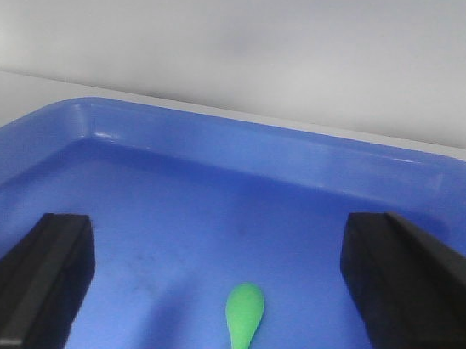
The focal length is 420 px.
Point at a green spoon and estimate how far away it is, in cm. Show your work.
Position in the image: (246, 300)
Edges: (226, 315), (262, 315)
Apparent size = 262 - 226 = 36 px
Physical size ≈ 1.6 cm
Distance = focal length × physical size / apparent size = 420 × 1.6 / 36 = 18.7 cm
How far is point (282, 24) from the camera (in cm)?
35.7
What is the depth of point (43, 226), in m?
0.099
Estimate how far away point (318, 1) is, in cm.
33.6
